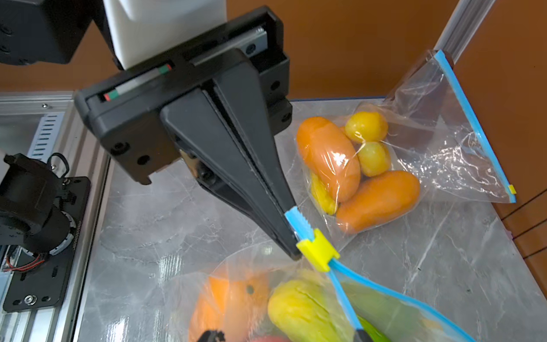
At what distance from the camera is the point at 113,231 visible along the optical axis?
0.473 metres

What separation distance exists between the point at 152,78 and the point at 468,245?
1.861ft

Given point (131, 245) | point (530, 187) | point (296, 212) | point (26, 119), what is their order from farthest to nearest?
point (26, 119)
point (530, 187)
point (131, 245)
point (296, 212)

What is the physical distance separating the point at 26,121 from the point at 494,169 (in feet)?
2.760

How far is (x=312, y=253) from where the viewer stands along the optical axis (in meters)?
0.120

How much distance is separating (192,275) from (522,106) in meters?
0.630

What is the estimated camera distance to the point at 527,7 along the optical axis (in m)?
0.492

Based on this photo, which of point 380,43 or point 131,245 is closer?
point 131,245

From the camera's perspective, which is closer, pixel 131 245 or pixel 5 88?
pixel 131 245

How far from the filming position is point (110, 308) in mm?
411

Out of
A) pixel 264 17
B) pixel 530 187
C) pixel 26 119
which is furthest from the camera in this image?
pixel 26 119

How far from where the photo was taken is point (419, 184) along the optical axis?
478 millimetres

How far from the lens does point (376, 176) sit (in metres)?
0.479

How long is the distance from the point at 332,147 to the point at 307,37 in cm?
26.3

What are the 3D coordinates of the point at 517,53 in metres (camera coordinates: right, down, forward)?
(0.442, -0.198, 0.513)

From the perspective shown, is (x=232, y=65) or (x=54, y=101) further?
(x=54, y=101)

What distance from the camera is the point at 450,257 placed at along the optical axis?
487 mm

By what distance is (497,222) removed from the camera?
1.749ft

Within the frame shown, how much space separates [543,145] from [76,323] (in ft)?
2.522

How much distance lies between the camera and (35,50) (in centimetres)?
18.1

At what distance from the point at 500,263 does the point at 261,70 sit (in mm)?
556

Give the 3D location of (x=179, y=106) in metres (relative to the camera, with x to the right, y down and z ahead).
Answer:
(-0.041, -0.026, 0.130)

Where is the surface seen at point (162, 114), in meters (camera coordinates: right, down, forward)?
(-0.048, -0.023, 0.129)
